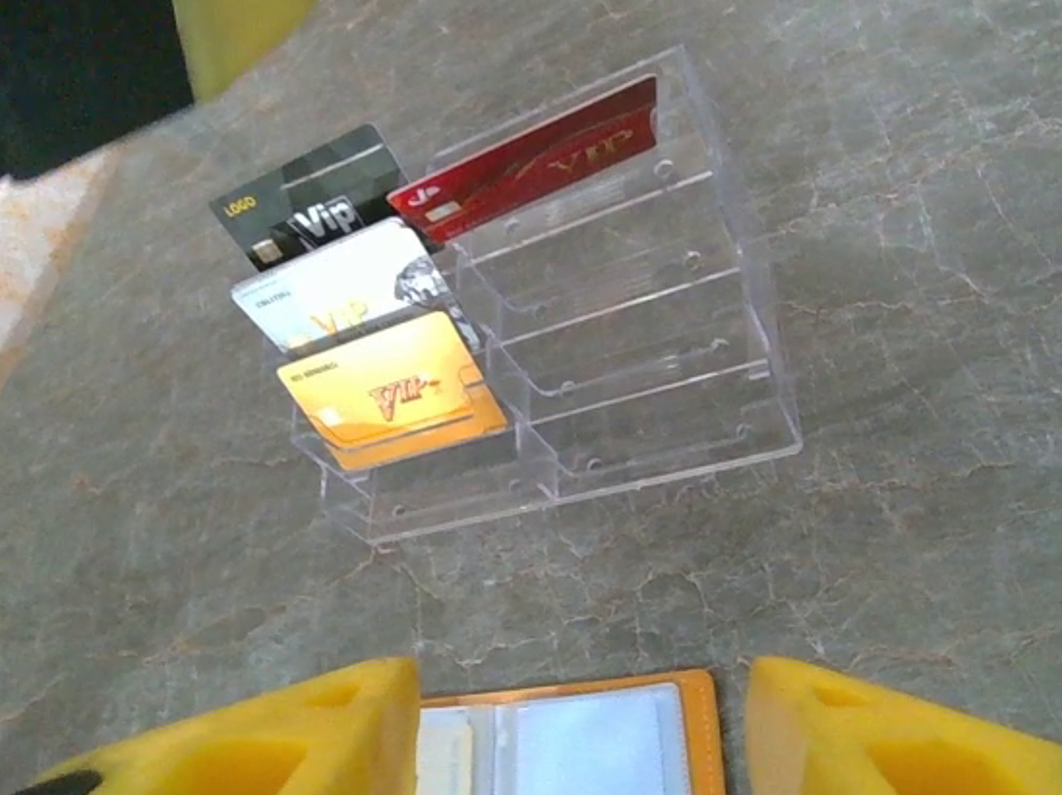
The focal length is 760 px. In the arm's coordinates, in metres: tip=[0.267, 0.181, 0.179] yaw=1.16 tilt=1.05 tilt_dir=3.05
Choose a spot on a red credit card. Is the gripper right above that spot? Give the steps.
Red credit card: at (606, 130)
Where the gripper would land: (854, 775)
Error right in the image ≈ -0.024 m
Error up in the image ≈ 0.177 m
Image right, in the arm's axes = (cos(yaw), sin(yaw)) = (cos(1.16), sin(1.16)) = (0.399, 0.917)
Image up, in the arm's axes = (-sin(yaw), cos(yaw)) = (-0.917, 0.399)
Move = error right × image right + error up × image up = -0.024 × (0.399, 0.917) + 0.177 × (-0.917, 0.399) = (-0.172, 0.049) m
Target = tip + move = (0.267, 0.181) + (-0.172, 0.049) = (0.095, 0.230) m
Distance to move = √((-0.172)² + 0.049²) = 0.179 m
Lined up (within 0.02 m)? 0.179 ≥ 0.02, so no
